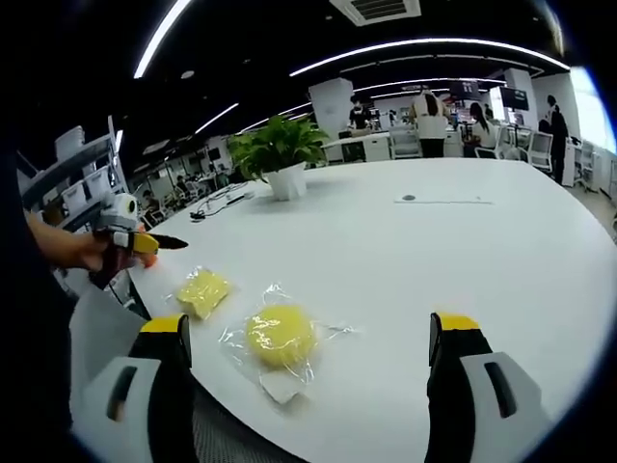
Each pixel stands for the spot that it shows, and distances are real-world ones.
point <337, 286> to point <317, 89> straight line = 620cm
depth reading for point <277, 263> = 41cm
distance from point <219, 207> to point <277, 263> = 78cm
